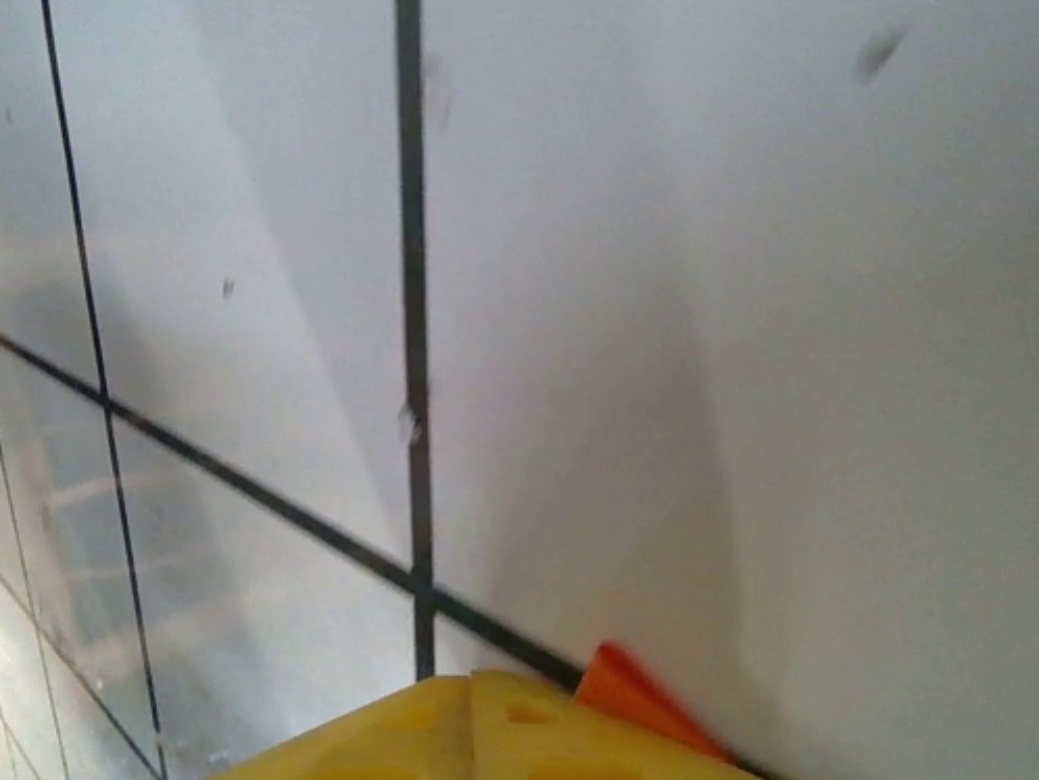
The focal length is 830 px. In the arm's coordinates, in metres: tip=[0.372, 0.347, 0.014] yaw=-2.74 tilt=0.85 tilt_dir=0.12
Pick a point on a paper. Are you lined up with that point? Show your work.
Paper: at (631, 693)
Where the gripper would land if lowered straight down: (488, 707)
Gap right in the image ≈ 0.020 m
Gap up in the image ≈ 0.012 m
Image right, in the arm's axes = (cos(yaw), sin(yaw)) = (cos(-2.74), sin(-2.74)) = (-0.920, -0.391)
Image up, in the arm's axes = (-sin(yaw), cos(yaw)) = (0.391, -0.920)
Move = gap right × image right + gap up × image up = 0.020 × (-0.920, -0.391) + 0.012 × (0.391, -0.920) = (-0.014, -0.019) m
Goal = tip + move = (0.372, 0.347) + (-0.014, -0.019) = (0.358, 0.328) m
Length of the move = √((-0.014)² + (-0.019)²) = 0.024 m
Lined up (within 0.02 m)? 0.024 ≥ 0.02, so no
